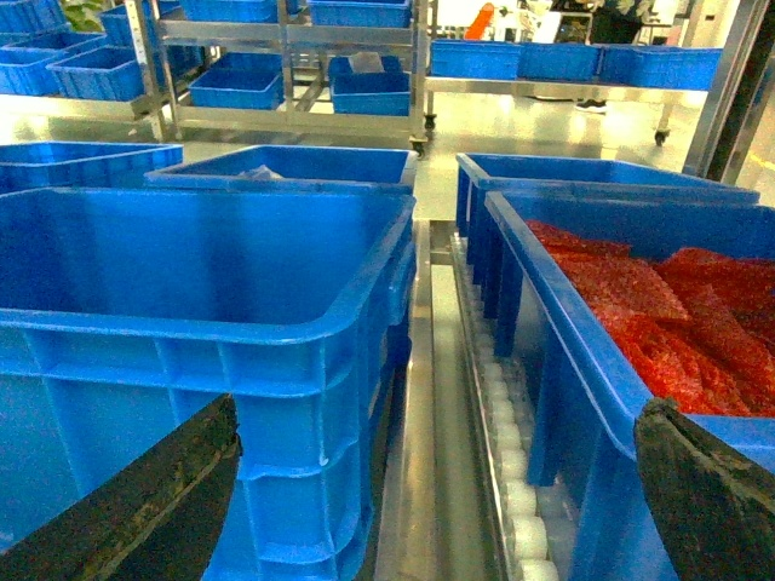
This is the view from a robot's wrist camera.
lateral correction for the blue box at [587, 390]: 7.4 cm right.
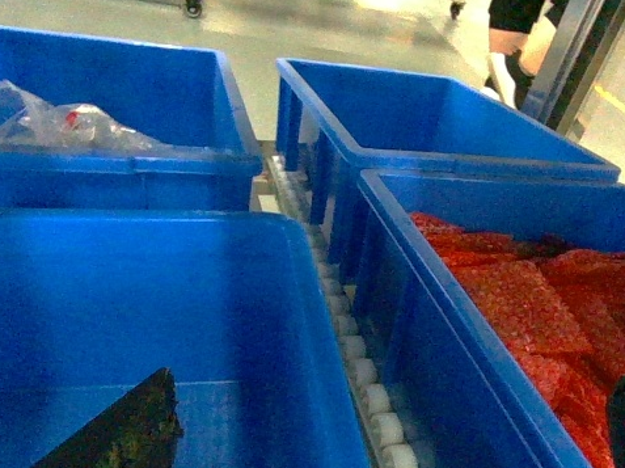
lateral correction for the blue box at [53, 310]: 23.0 cm left.
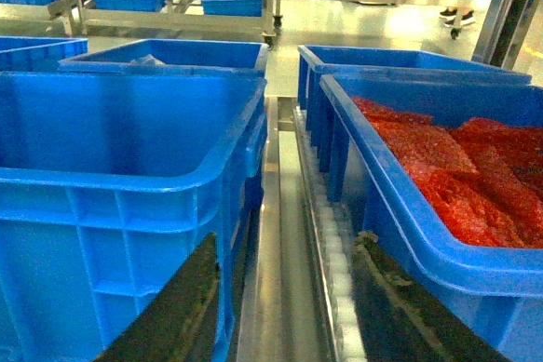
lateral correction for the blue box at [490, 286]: 9.4 cm right.
